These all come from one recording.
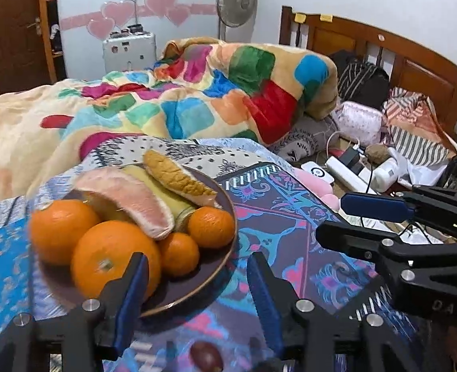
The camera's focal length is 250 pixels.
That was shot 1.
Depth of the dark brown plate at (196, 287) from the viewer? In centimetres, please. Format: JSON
{"result_cm": 16.1}
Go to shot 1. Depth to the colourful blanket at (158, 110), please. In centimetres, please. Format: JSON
{"result_cm": 51.7}
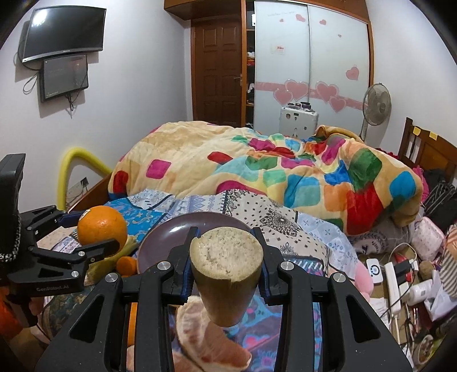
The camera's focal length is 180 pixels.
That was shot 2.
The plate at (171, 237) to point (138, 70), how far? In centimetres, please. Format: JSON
{"result_cm": 187.4}
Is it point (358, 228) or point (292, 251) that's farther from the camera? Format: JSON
{"result": "point (358, 228)"}
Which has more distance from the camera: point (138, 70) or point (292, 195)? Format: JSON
{"result": "point (138, 70)"}
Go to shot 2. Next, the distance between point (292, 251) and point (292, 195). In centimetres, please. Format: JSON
{"result_cm": 27.4}
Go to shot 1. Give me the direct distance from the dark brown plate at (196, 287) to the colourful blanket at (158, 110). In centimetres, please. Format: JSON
{"result_cm": 45.0}
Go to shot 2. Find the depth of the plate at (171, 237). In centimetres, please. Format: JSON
{"result_cm": 29.6}
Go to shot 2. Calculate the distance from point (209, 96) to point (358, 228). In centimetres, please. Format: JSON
{"result_cm": 260.5}
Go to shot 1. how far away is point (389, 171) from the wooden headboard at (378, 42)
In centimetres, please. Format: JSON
{"result_cm": 81.1}
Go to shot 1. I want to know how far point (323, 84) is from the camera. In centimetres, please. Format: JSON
{"result_cm": 60.8}
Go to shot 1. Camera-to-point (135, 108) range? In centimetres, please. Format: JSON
{"result_cm": 54.7}
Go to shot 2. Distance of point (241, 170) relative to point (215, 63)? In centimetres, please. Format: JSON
{"result_cm": 238.0}
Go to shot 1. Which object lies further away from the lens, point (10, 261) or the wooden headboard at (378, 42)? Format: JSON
{"result": "wooden headboard at (378, 42)"}
